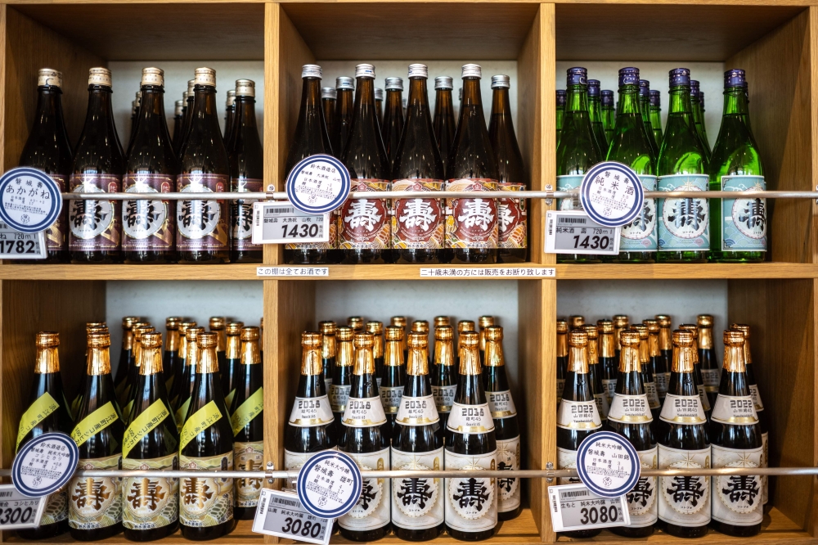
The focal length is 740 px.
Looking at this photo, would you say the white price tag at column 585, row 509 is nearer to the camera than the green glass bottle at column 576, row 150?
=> Yes.
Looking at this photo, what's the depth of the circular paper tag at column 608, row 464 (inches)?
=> Approximately 38.9in.
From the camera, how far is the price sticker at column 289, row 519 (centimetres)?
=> Approximately 99.3cm.
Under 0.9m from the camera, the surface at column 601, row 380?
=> No.
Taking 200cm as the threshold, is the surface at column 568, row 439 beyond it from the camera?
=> No.
